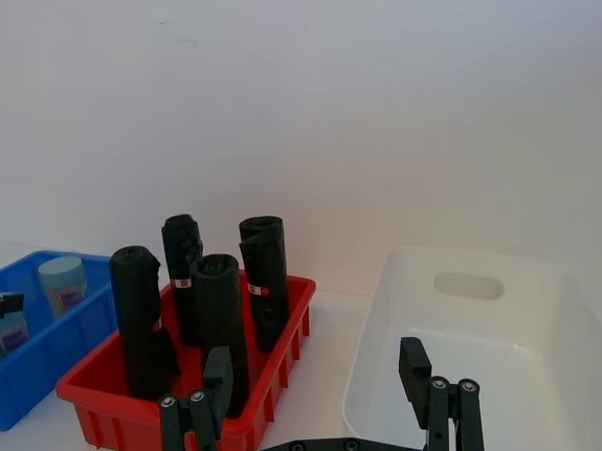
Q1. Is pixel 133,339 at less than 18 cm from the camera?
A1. No

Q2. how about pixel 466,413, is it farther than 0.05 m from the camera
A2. Yes

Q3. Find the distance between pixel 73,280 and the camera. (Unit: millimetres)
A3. Approximately 524 mm

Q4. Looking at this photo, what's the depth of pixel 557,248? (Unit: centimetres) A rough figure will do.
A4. Approximately 50 cm

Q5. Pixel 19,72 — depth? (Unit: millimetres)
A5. Approximately 638 mm

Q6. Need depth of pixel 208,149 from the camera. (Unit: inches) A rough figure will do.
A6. Approximately 23 in

